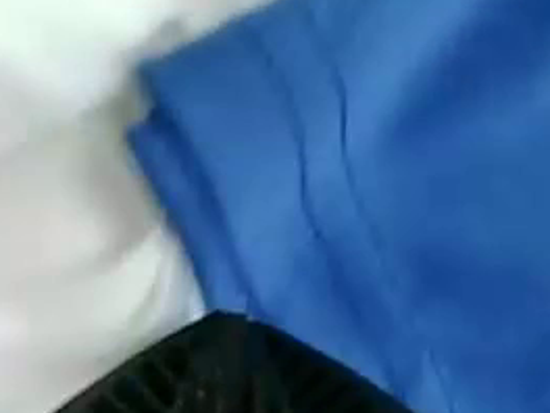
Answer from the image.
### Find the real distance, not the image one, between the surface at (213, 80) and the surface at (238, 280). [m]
Roughly 0.031 meters in a straight line.

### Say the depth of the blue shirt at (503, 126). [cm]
Maybe 14.4 centimeters.

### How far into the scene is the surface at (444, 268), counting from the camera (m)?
0.149 meters, roughly.

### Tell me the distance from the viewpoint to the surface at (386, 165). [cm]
Approximately 14.3 centimeters.

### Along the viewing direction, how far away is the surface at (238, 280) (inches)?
Roughly 5.7 inches.

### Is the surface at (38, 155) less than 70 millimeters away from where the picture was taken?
nope

